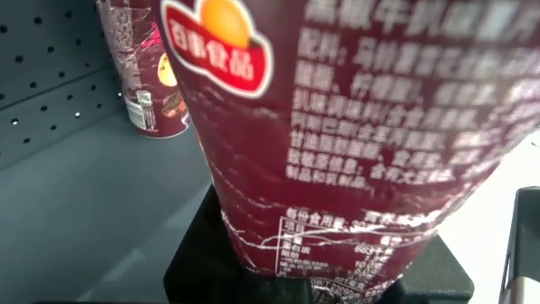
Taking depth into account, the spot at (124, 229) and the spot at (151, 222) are 2.2 centimeters apart.
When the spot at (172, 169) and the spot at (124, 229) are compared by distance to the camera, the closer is the spot at (124, 229).
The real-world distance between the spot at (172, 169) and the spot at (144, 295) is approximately 12.3 centimeters.
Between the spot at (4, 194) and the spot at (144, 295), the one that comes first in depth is the spot at (144, 295).
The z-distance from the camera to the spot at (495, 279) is 36.9 centimeters.
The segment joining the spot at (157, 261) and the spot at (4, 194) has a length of 14.8 centimeters.
